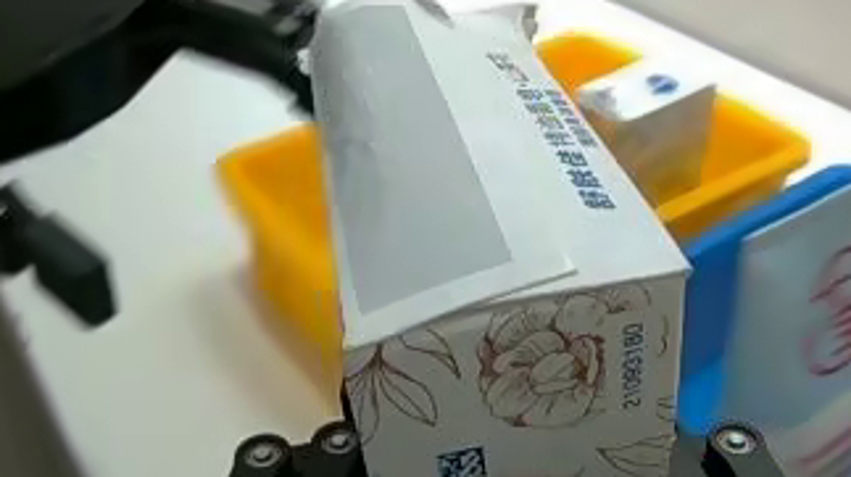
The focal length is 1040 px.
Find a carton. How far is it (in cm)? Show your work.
Pixel: (509, 272)
Edges: (340, 300), (687, 266)
Size in the image = √((687 - 340)² + (300 - 266)²) = 349 px
Physical size ≈ 4.0 cm
Distance = focal length · physical size / size in the image = 1040 · 4.0 / 349 = 11.9 cm
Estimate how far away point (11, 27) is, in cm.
25.1
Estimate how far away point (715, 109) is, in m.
0.542
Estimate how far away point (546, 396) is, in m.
0.124
